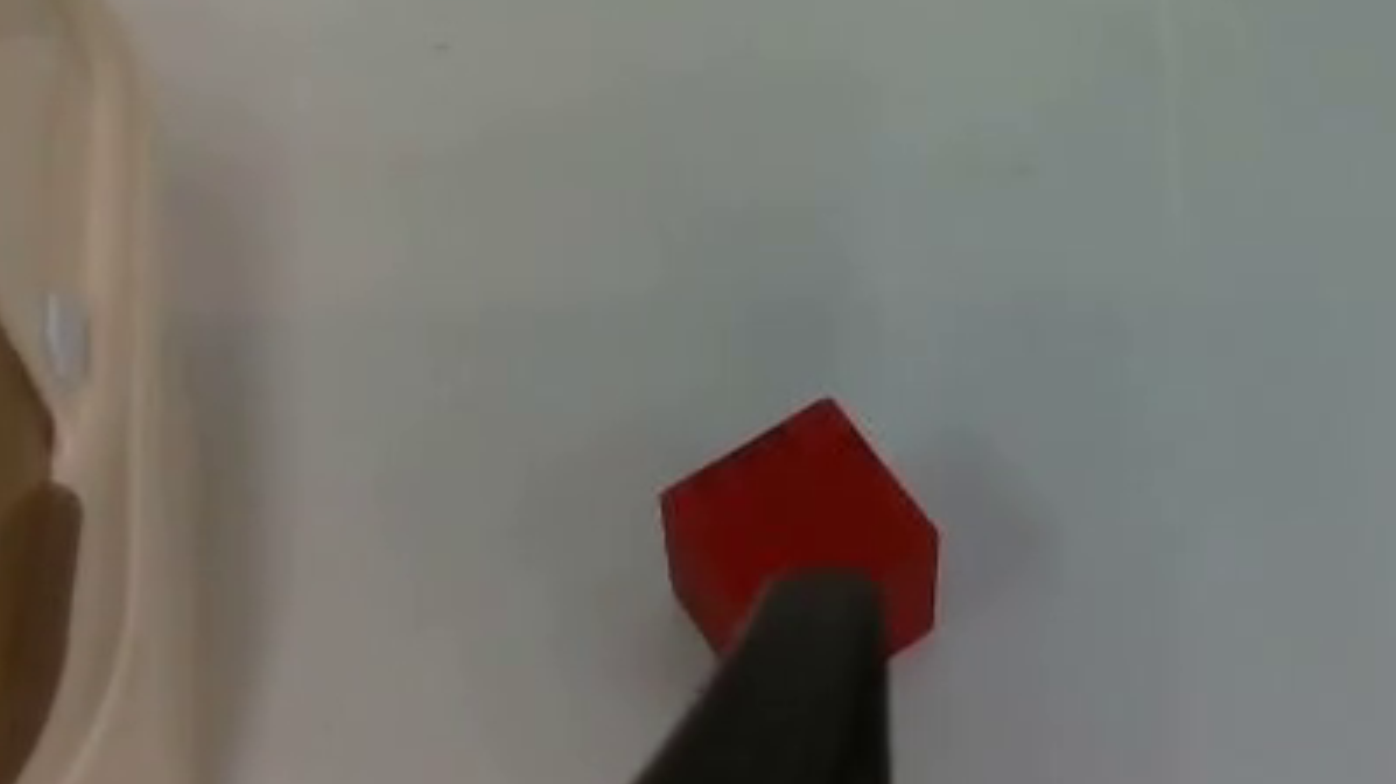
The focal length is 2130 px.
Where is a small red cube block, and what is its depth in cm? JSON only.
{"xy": [799, 498], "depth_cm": 51.5}
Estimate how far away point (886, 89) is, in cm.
67.3
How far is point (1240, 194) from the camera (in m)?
0.65
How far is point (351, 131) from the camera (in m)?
0.65
